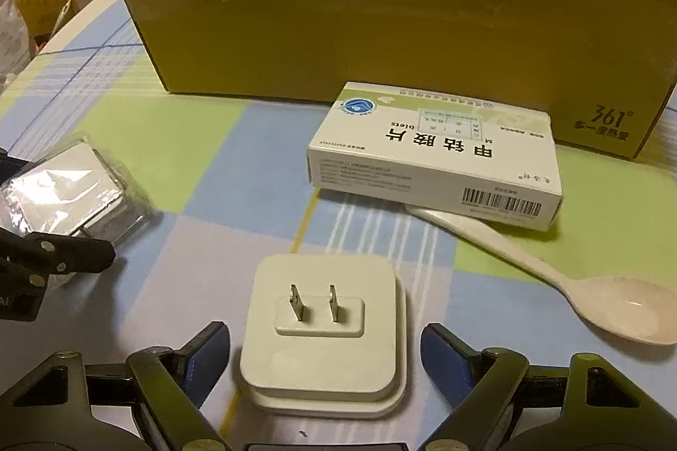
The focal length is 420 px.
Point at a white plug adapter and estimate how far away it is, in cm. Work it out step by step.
Location: (323, 341)
Opposite edges: (245, 333), (406, 337)
Size in the image = √((406 − 245)² + (337 − 333)²) = 161 px
Real size ≈ 5.5 cm
Distance = focal length × real size / size in the image = 420 × 5.5 / 161 = 14.3 cm
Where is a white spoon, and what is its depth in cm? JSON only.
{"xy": [598, 291], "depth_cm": 16.3}
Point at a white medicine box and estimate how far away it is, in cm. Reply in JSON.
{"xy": [437, 158], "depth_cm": 18.4}
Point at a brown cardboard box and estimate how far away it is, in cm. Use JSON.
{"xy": [404, 9], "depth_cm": 18.5}
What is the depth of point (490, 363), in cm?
9.7
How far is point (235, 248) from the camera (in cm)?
20.6
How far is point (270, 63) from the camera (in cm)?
24.3
